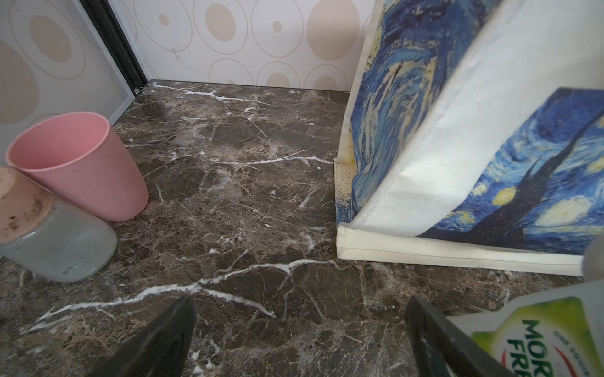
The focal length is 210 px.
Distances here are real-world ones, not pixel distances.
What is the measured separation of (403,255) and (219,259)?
0.700ft

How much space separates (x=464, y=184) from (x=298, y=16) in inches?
16.72

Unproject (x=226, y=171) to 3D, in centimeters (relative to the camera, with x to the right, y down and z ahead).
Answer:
(-11.0, -2.4, 32.1)

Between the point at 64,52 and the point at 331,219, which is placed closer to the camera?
the point at 331,219

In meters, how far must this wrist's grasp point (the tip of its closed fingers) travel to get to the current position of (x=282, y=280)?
0.148

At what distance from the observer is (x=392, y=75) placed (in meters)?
0.159

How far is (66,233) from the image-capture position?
19.4 cm

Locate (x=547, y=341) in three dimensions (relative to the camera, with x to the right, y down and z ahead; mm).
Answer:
(137, 80, 117)

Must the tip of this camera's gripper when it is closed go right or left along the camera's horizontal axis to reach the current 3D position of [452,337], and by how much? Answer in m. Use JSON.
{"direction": "right", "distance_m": 0.050}

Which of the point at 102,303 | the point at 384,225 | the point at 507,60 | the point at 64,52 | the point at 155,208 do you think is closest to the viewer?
the point at 507,60

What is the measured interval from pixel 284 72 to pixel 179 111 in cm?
23.8

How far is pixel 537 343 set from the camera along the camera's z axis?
12.1cm

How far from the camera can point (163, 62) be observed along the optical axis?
1.551 feet

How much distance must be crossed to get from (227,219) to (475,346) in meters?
0.256

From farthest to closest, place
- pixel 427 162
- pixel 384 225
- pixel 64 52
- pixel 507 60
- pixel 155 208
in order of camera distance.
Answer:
pixel 64 52 → pixel 155 208 → pixel 384 225 → pixel 427 162 → pixel 507 60

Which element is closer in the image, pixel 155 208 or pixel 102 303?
pixel 102 303

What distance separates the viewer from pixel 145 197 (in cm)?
27.4

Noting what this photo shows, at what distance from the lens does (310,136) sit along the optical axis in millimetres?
377

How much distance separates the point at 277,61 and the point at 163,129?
0.271 metres

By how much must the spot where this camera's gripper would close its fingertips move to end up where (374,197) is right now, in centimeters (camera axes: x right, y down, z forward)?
(5.6, -4.4, 6.3)

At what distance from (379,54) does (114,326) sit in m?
0.338

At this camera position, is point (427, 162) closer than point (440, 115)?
No

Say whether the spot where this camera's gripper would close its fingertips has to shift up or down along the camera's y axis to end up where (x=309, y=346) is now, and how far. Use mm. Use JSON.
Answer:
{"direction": "down", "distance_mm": 91}

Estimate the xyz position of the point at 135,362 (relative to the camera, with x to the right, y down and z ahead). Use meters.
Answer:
(-0.048, 0.048, 0.062)

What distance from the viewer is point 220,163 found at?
12.99 inches

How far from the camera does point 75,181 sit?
0.193 meters

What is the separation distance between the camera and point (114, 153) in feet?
0.703
